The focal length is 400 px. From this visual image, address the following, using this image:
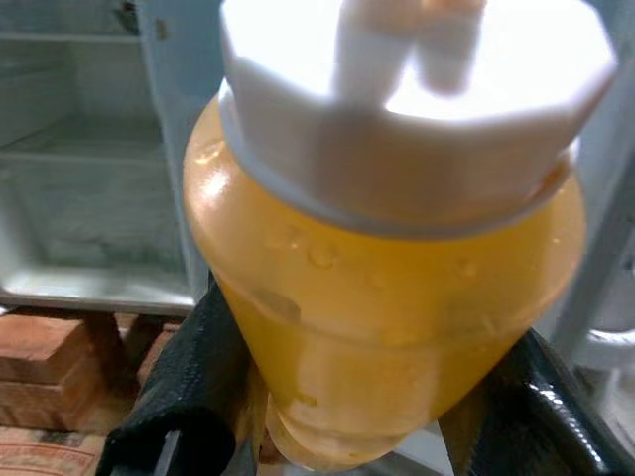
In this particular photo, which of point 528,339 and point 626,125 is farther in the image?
point 626,125

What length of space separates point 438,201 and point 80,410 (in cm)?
86.3

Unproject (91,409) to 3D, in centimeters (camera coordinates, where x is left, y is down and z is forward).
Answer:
(42.2, 33.1, 75.5)

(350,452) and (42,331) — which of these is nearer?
(350,452)

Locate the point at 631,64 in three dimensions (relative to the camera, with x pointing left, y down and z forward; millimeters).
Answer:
(-173, -92, 220)

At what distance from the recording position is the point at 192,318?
0.068 meters

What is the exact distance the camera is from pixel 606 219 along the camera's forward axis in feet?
0.772

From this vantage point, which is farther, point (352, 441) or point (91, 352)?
point (91, 352)

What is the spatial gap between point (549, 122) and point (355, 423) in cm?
5.7

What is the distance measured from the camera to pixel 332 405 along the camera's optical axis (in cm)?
6.6

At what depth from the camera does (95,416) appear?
0.748 metres

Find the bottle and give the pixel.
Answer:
(396, 289)

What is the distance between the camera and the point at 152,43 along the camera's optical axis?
331 mm

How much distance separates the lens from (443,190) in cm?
6.0

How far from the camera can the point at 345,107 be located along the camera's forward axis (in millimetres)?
57

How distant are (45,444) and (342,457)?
33.27 inches

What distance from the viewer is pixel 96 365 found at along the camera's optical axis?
2.476 ft
